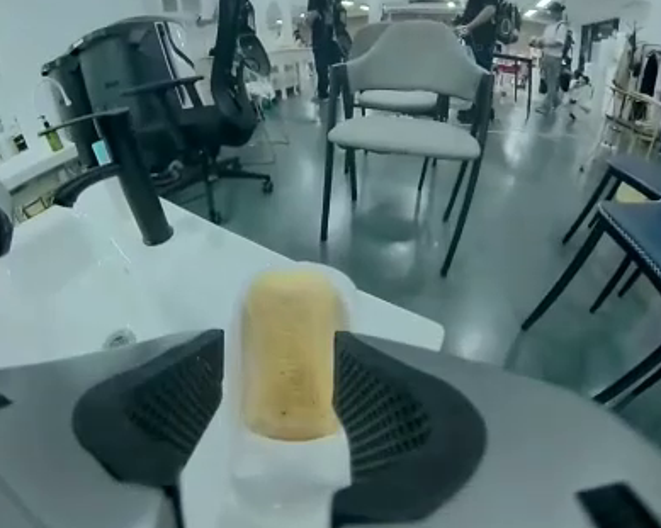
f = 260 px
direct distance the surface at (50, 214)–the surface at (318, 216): 37.8 inches
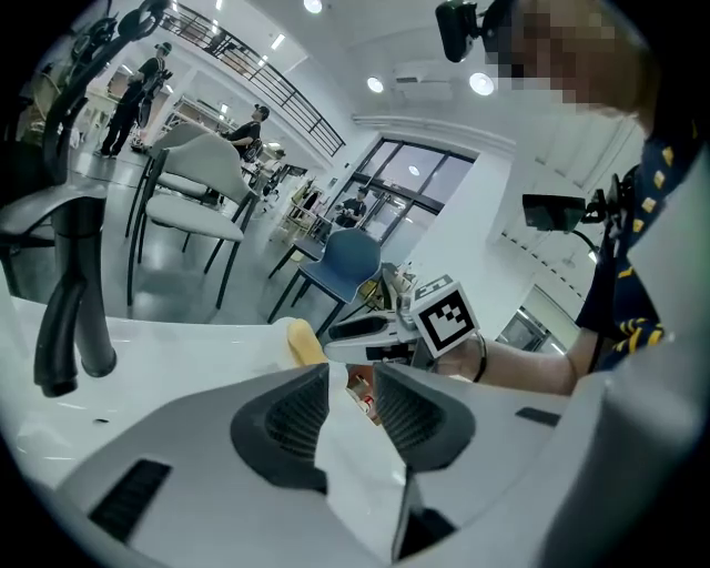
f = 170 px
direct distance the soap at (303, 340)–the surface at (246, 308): 36.2 inches
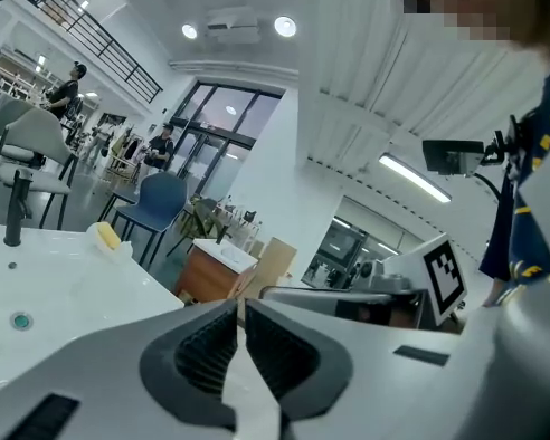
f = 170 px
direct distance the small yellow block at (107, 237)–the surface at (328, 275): 158.3 inches
